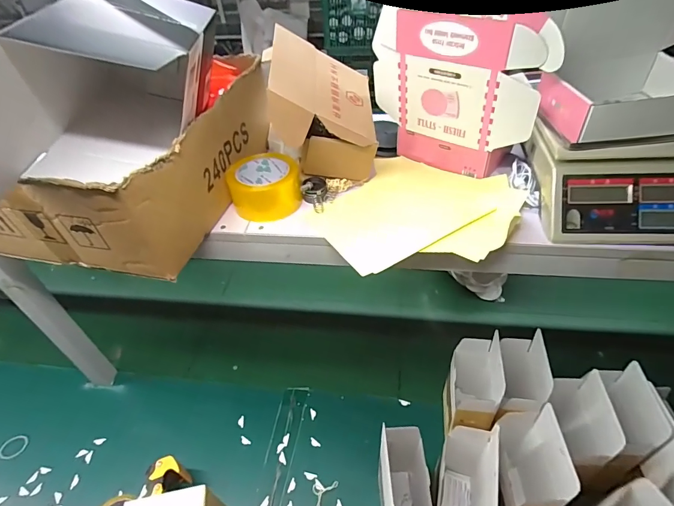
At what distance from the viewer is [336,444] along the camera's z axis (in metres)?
0.766

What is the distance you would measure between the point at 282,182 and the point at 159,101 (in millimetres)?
297

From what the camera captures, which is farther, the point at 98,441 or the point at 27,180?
the point at 98,441

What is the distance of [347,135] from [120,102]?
354 millimetres

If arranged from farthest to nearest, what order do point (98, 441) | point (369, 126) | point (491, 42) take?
point (98, 441) → point (369, 126) → point (491, 42)

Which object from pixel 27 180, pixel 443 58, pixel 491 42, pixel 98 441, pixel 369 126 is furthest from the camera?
pixel 98 441

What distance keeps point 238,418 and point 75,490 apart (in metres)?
0.317

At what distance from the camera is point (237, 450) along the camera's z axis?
76.3cm

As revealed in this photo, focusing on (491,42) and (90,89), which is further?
(90,89)

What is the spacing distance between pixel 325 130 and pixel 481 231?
0.250 metres

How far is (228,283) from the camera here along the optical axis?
1086 millimetres

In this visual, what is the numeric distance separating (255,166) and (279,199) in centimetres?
8.5

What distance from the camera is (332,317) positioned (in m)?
0.973

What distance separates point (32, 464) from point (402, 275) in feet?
2.970

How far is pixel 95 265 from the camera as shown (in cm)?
51.5

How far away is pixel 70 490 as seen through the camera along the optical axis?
0.726 metres

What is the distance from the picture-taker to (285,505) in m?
0.693

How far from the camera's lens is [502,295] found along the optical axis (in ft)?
3.332

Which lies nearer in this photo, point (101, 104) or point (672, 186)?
point (672, 186)

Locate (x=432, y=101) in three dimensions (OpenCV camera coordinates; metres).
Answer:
(0.141, -0.223, 0.565)

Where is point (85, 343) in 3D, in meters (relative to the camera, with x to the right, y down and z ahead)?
(-0.531, 0.192, 0.810)

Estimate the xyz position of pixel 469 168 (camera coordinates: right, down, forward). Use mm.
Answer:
(208, -133, 603)

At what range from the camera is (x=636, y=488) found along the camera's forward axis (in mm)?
476
